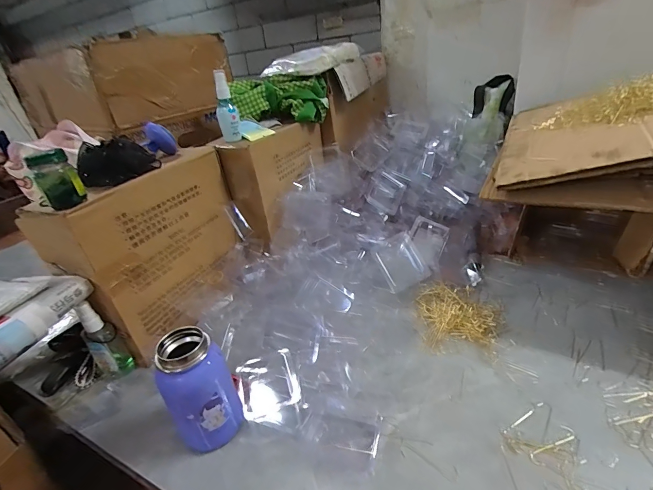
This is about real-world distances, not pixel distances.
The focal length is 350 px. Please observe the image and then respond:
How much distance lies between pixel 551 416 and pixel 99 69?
895mm

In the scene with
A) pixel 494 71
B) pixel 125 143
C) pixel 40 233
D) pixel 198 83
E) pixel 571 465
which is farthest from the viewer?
pixel 494 71

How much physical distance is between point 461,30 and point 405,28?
0.544 ft

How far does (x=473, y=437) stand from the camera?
39.7cm

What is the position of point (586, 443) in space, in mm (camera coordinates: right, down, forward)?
(279, 212, 376)

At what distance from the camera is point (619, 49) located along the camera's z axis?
705 millimetres

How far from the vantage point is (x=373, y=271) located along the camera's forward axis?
61.6 cm

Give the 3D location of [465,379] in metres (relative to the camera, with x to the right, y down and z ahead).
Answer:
(0.184, 0.179, 0.465)

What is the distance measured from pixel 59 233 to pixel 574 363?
0.70 m

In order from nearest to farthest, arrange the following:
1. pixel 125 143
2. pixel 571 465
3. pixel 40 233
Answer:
pixel 571 465 → pixel 40 233 → pixel 125 143

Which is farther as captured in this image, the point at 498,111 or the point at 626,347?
the point at 498,111

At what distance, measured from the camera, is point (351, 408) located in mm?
445

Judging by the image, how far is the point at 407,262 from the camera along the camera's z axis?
699 mm

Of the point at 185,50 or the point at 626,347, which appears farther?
the point at 185,50

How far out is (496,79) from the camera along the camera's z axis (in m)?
0.94

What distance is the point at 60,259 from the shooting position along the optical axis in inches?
19.05

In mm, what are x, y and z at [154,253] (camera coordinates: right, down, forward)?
(-269, 13, 547)

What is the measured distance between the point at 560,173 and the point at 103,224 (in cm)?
61.1

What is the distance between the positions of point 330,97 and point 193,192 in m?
0.41

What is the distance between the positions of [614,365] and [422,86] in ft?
2.83

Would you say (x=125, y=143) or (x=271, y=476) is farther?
(x=125, y=143)

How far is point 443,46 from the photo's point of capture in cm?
95.2

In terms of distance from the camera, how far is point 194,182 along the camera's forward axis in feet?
1.97
